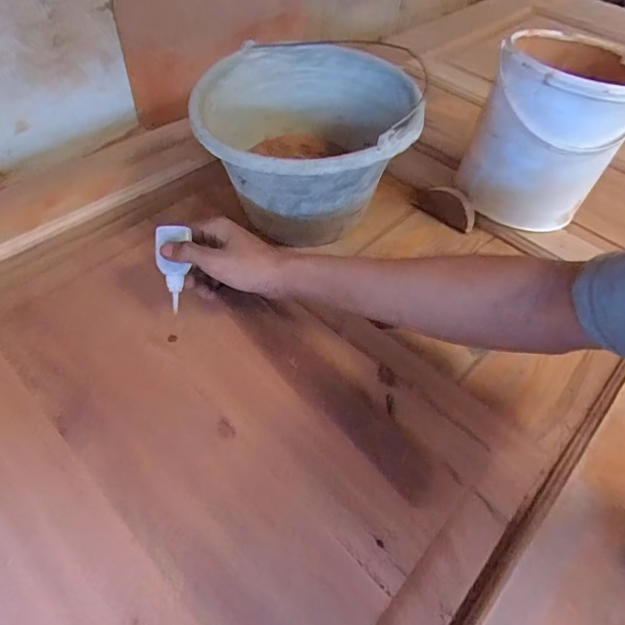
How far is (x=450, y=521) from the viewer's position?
1.162ft

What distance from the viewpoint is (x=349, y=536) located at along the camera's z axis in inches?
13.47

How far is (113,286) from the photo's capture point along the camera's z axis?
0.48 meters

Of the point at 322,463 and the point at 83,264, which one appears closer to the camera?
the point at 322,463

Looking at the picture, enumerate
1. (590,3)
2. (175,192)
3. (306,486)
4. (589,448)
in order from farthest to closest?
(590,3)
(175,192)
(589,448)
(306,486)

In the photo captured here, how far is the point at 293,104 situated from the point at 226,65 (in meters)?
0.10

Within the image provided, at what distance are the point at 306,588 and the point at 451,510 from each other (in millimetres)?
131

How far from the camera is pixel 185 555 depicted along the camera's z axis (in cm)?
32.7

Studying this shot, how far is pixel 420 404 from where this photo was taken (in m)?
0.42

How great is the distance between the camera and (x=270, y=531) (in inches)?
13.42

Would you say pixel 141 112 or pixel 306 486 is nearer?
pixel 306 486

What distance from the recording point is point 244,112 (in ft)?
1.79

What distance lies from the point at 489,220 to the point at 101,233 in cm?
50.8

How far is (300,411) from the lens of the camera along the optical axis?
0.40 metres

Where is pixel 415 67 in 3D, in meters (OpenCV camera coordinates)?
(0.210, -0.502, 0.892)

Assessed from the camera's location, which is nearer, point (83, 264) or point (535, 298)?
point (535, 298)

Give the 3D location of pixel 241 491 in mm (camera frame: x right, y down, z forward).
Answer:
(-59, 148, 360)

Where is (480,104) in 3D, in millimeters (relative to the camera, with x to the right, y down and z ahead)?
(318, -394, 825)

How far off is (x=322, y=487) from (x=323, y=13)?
1.10m

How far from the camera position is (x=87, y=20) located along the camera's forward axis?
0.69 meters

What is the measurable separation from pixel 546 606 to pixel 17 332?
531mm

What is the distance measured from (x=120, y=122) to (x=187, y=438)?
69.3 centimetres

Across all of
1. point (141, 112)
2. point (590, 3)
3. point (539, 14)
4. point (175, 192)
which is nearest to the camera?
point (175, 192)
